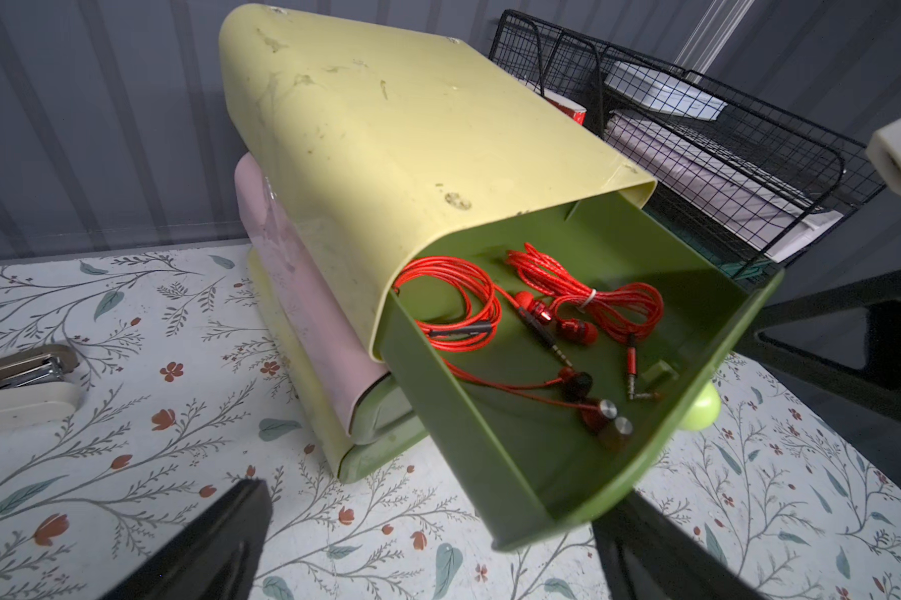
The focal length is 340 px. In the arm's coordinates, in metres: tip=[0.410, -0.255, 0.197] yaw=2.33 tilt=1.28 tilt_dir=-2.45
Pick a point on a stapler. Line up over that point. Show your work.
Stapler: pixel (36, 392)
Going straight down, the gripper lands at: (364, 599)
Gap right in the picture ≈ -0.232 m
Gap up in the picture ≈ 0.092 m
Picture right, in the arm's axes = (cos(yaw), sin(yaw)) = (cos(2.33), sin(2.33)) = (-0.688, 0.725)
Picture up, in the arm's axes = (-sin(yaw), cos(yaw)) = (-0.725, -0.688)
Move = gap right × picture right + gap up × picture up = -0.232 × (-0.688, 0.725) + 0.092 × (-0.725, -0.688) = (0.093, -0.231) m
New position = tip + move = (0.410, -0.255) + (0.093, -0.231) = (0.503, -0.486) m
Distance to move = √(0.093² + (-0.231)²) = 0.249 m
Lined up before the move (within 0.02 m)? 0.249 ≥ 0.02, so no
